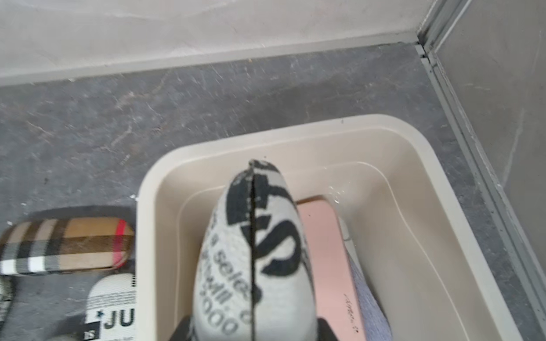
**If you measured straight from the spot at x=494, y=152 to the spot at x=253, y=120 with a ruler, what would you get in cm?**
~37.6 centimetres

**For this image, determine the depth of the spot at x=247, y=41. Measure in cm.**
~49.8 centimetres

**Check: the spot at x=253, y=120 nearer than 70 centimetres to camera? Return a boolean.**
true

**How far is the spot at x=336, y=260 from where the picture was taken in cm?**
~29.8 centimetres

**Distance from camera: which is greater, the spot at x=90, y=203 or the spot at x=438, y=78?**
the spot at x=438, y=78

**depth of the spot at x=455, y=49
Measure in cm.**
~51.8 centimetres

